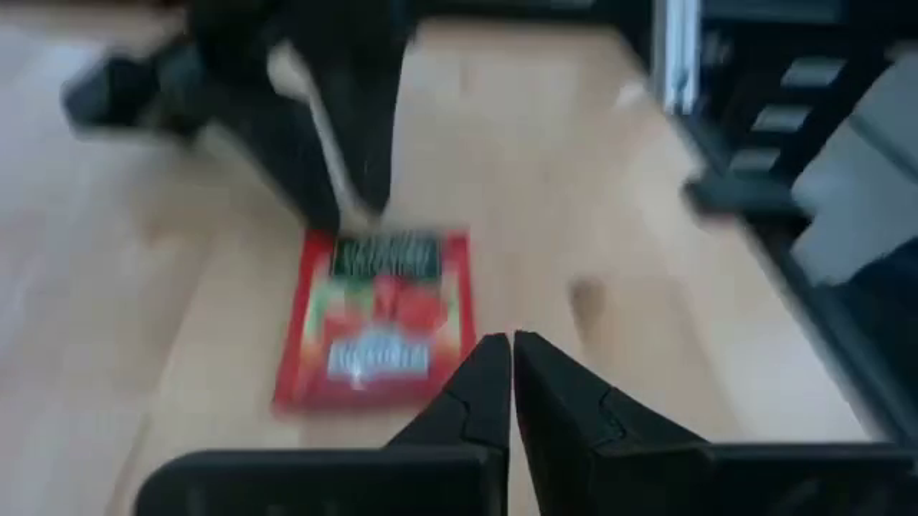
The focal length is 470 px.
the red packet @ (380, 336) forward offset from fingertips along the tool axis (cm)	4.5
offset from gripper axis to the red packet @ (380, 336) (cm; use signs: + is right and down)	[-3.9, 2.3]
